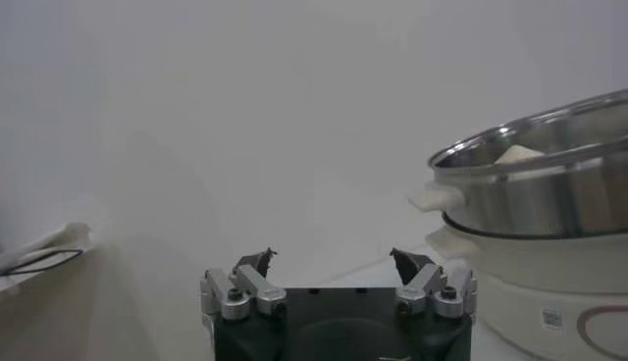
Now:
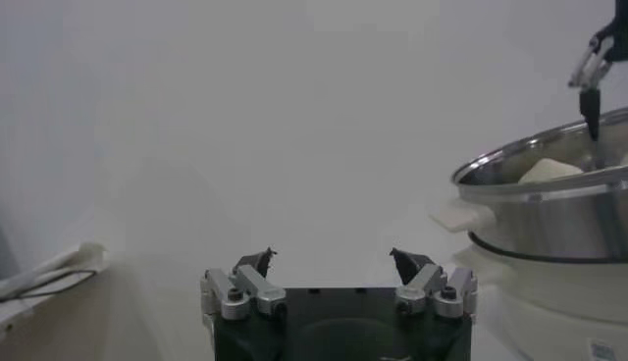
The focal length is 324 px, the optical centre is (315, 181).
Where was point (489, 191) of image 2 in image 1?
[460, 173]
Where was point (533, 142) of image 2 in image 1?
[504, 131]
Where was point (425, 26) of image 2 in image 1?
[411, 14]
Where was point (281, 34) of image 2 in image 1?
[268, 18]
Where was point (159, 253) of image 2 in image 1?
[145, 234]
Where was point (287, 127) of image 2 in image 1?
[273, 110]
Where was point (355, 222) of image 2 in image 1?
[339, 205]
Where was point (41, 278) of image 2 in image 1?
[27, 257]
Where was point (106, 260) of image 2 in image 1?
[92, 240]
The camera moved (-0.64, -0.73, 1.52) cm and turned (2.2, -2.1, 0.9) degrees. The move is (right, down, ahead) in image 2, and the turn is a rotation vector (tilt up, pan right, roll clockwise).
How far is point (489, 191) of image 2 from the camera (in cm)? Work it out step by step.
Same point in image 1: (460, 173)
Lens distortion: small
With the camera's turn undone = (460, 173) rotated by (-2.2, 2.1, -0.9) degrees = (474, 183)
Disparity in x = 474 - 489 = -15 px
Pixels from centre = 474 - 315 = 159 px
Depth = (focal length · move right - pixels from centre · move ahead) / disparity = (324 · (-0.64) - 159 · 1.52) / (-15) = (-207.36 - 241.68) / (-15) = -449.04 / (-15) = 29.9 cm
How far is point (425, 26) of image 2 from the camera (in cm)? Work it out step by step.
Same point in image 1: (411, 14)
Lens distortion: small
With the camera's turn undone = (411, 14) rotated by (-2.2, 2.1, -0.9) degrees = (420, 26)
Disparity in x = 420 - 425 = -5 px, too small to triangulate
Estimated depth ≈ 62.2 cm
